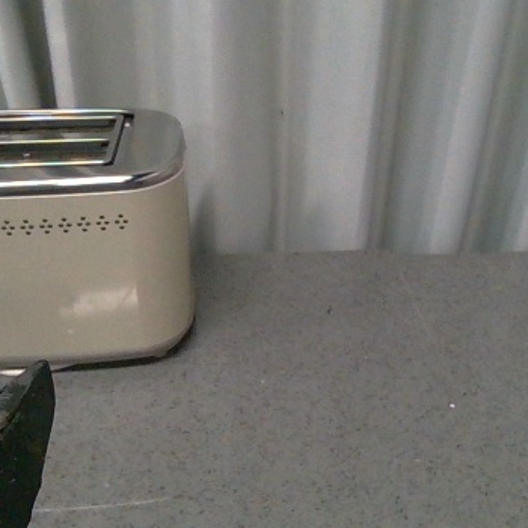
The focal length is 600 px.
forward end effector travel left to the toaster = 11.9 inches
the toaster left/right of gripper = left
